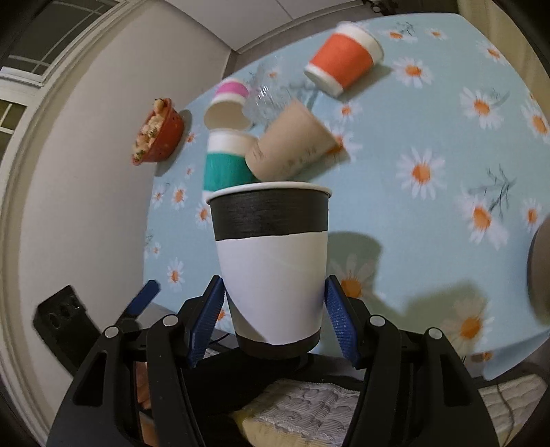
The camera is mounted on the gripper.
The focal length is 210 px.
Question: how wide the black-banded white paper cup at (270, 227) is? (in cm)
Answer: ~5.5 cm

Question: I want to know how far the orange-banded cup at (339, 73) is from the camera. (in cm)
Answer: ~18.4 cm

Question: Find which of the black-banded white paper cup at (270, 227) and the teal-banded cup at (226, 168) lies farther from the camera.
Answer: the teal-banded cup

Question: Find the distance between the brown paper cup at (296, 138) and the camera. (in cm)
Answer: ~18.5 cm

